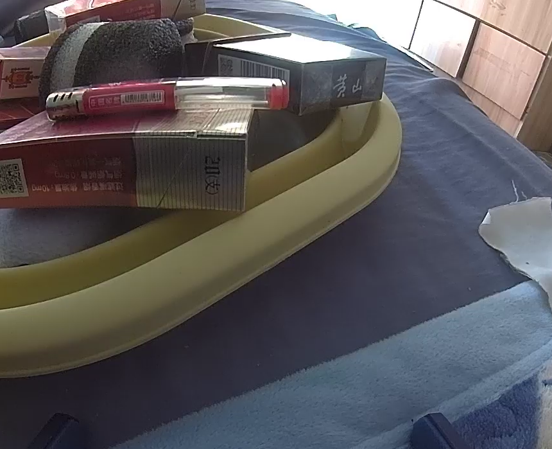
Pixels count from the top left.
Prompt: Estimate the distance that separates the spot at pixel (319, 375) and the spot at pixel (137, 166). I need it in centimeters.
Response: 7.6 cm

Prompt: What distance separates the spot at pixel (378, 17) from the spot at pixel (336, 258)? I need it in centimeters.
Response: 213.6 cm

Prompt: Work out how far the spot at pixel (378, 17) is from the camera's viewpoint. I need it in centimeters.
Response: 186.5 cm

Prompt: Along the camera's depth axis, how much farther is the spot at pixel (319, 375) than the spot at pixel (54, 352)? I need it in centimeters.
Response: 3.4 cm

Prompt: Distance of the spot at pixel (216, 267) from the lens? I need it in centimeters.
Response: 9.3 cm

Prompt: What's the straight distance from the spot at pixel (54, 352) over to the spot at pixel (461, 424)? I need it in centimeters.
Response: 11.2 cm

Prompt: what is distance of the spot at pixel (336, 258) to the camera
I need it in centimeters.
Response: 14.2 cm

